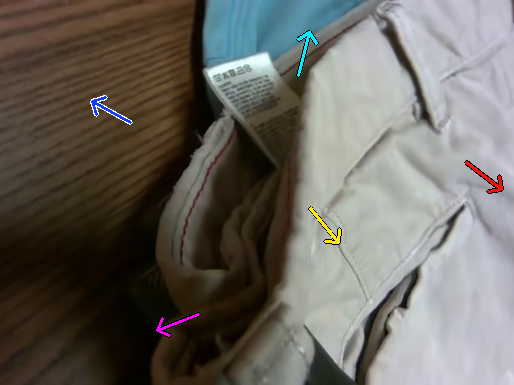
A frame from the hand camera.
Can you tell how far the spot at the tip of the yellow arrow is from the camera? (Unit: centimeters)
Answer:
12.6 centimetres.
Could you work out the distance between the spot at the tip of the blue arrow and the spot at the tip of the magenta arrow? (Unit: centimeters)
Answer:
9.4 centimetres.
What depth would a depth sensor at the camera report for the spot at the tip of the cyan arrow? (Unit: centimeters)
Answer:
15.8 centimetres.
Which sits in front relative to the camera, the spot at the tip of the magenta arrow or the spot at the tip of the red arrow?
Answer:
The spot at the tip of the magenta arrow.
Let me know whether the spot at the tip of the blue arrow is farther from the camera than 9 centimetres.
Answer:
Yes.
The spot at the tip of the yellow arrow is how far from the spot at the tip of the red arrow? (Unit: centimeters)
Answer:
9.3 centimetres.
